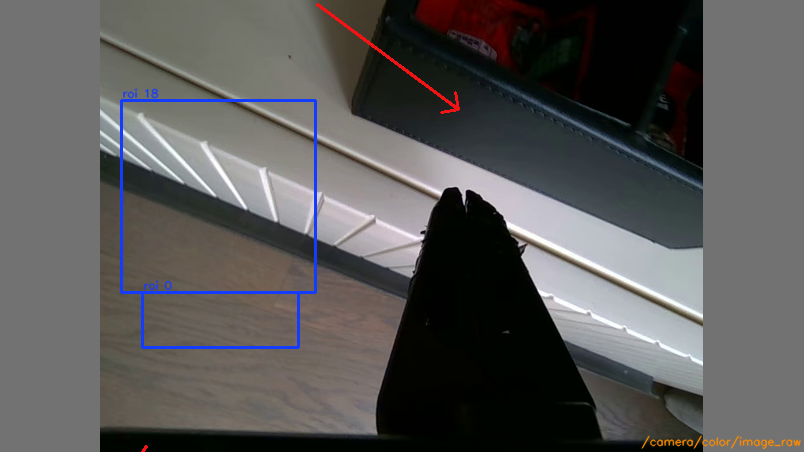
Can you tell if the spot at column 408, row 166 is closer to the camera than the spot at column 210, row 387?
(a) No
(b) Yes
(b)
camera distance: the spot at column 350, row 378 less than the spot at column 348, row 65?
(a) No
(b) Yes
(a)
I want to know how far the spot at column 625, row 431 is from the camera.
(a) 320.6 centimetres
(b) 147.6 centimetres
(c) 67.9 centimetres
(c)
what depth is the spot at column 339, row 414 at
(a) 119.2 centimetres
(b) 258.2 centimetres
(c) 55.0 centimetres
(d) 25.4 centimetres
(c)
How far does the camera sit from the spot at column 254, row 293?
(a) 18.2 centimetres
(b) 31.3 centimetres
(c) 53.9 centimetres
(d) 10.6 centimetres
(c)
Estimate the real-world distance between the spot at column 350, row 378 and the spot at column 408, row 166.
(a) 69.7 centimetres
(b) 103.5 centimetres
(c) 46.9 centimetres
(c)
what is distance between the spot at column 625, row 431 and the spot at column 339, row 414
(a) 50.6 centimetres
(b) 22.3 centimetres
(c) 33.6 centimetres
(a)
